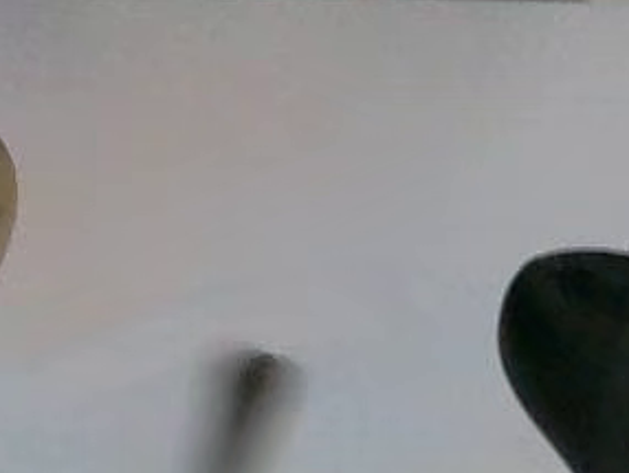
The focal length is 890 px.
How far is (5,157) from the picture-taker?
175 mm

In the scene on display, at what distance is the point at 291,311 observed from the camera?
287 millimetres

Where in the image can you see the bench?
(344,148)

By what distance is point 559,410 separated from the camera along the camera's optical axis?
10.1 centimetres

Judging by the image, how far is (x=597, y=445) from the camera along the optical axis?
0.095 m

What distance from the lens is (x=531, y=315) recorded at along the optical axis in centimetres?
10.5

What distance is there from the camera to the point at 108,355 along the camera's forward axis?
25.5 cm

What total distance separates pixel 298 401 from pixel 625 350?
0.164m

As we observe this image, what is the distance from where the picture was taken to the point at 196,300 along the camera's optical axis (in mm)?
286

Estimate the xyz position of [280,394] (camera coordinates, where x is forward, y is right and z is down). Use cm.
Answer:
(24.8, -1.0, 4.4)

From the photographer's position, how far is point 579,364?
9.7cm

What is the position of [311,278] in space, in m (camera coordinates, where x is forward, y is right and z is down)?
(0.307, -0.002, 0.014)
